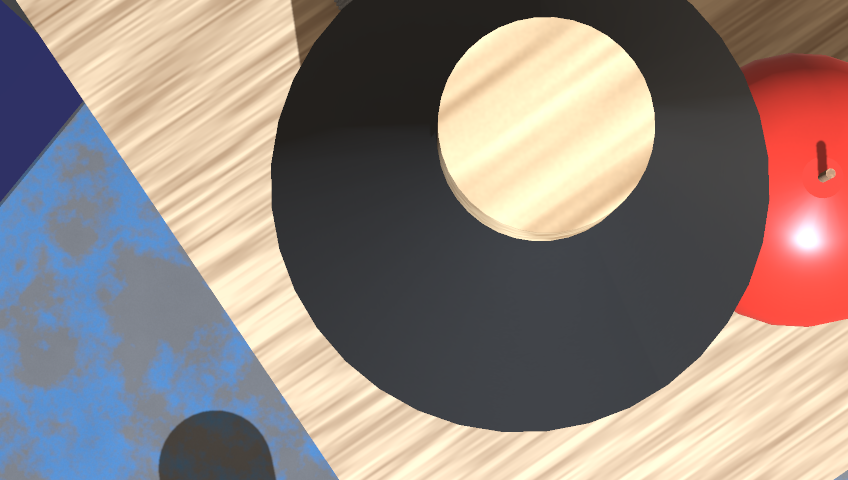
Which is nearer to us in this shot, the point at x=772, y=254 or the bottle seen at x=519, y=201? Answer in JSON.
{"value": "bottle seen at x=519, y=201"}
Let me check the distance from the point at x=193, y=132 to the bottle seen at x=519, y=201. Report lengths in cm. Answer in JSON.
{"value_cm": 32.5}
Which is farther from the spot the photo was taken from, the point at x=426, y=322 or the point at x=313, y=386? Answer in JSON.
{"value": "point at x=313, y=386"}
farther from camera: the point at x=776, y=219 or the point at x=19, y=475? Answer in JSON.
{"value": "point at x=19, y=475"}
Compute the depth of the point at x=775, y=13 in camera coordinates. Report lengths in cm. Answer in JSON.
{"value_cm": 59.8}
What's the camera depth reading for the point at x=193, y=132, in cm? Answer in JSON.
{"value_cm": 59.5}
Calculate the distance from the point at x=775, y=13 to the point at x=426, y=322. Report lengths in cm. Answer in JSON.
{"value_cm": 29.4}
